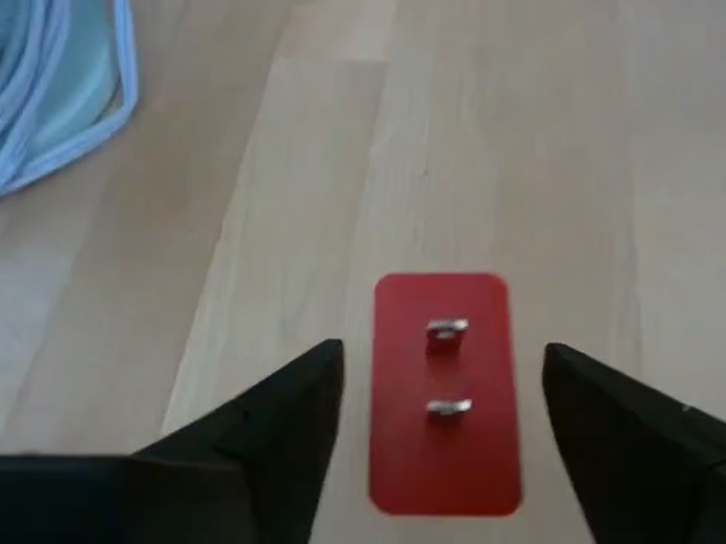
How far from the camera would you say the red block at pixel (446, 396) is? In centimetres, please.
It's roughly 8.6 centimetres from the lens.
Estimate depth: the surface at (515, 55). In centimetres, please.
I'd say 19.3 centimetres.
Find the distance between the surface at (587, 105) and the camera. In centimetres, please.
Depth: 17.9 centimetres.
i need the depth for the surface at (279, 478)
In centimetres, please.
Close to 6.9 centimetres.
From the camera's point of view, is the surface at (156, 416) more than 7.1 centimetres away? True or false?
true
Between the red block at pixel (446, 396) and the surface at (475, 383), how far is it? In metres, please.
About 0.006 metres.
